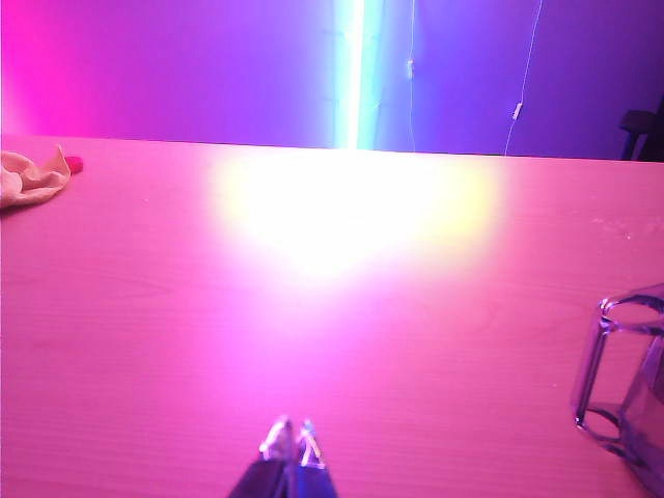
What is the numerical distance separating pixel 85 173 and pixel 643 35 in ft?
5.99

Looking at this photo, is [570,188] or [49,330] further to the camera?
[570,188]

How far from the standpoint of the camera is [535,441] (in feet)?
0.88

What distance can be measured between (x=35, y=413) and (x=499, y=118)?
5.922ft

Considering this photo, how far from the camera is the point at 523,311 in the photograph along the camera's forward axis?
37.1 cm

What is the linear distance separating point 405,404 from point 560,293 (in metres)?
0.19

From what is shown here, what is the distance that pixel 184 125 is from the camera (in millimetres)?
1870

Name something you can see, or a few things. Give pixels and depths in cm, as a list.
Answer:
- crumpled cloth [31, 176]: 54.0 cm

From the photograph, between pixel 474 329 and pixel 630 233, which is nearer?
pixel 474 329

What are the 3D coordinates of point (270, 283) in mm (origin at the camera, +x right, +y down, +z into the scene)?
(-60, 28, 397)

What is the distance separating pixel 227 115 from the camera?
1843 mm

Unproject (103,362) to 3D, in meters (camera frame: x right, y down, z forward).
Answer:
(-0.157, 0.074, 0.313)

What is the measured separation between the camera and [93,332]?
1.113 ft

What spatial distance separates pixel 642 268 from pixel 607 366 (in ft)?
0.52

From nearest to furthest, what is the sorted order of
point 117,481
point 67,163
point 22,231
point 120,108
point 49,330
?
point 117,481 < point 49,330 < point 22,231 < point 67,163 < point 120,108

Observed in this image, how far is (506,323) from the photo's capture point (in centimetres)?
35.7

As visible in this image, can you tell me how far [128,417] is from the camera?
276mm

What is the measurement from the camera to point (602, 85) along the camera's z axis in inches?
67.33
